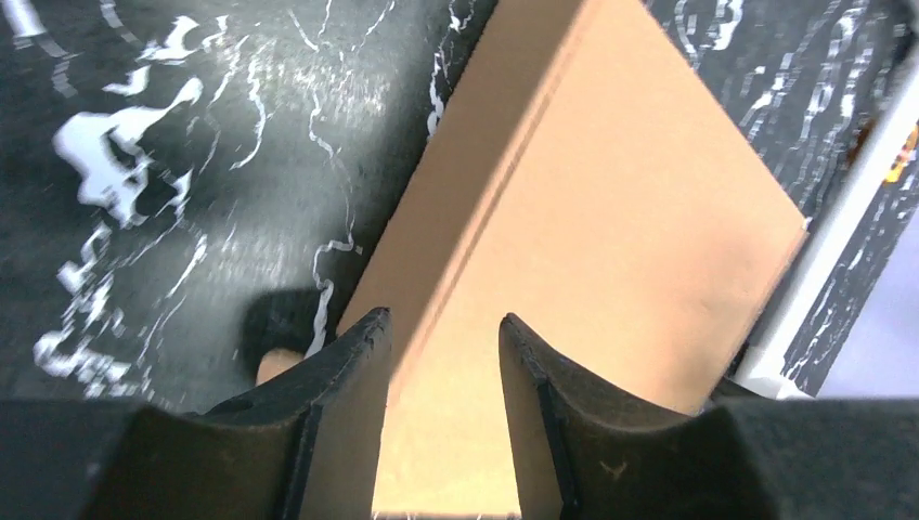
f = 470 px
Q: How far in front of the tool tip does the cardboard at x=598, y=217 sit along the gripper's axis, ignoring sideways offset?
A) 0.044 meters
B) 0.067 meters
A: B
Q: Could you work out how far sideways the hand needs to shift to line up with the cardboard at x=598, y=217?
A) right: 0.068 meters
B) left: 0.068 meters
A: A
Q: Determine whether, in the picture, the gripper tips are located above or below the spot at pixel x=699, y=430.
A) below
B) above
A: B
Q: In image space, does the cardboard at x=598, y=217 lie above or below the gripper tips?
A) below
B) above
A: B
